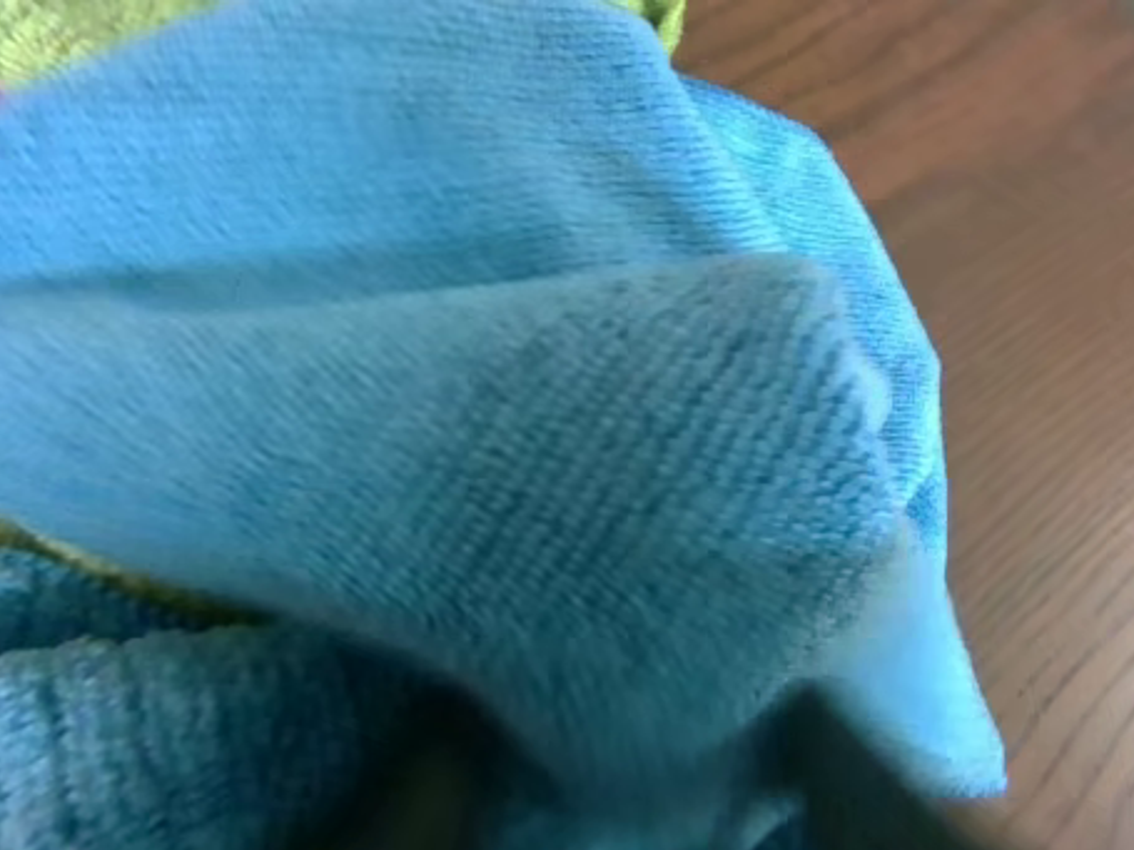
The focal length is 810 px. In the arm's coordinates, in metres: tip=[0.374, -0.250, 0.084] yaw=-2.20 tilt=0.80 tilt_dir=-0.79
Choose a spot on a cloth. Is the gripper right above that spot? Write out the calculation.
Cloth: pixel (459, 382)
Going straight down, the gripper lands at: (619, 742)
Gap right in the image ≈ -0.020 m
Gap up in the image ≈ 0.032 m
Image right, in the arm's axes = (cos(yaw), sin(yaw)) = (cos(-2.20), sin(-2.20)) = (-0.589, -0.808)
Image up, in the arm's axes = (-sin(yaw), cos(yaw)) = (0.808, -0.589)
Move = gap right · image right + gap up · image up = -0.020 · (-0.589, -0.808) + 0.032 · (0.808, -0.589) = (0.038, -0.003) m
New position = tip + move = (0.374, -0.250) + (0.038, -0.003) = (0.412, -0.253) m
Distance to move = √(0.038² + (-0.003)²) = 0.038 m
Lined up (within 0.02 m)? 0.038 ≥ 0.02, so no
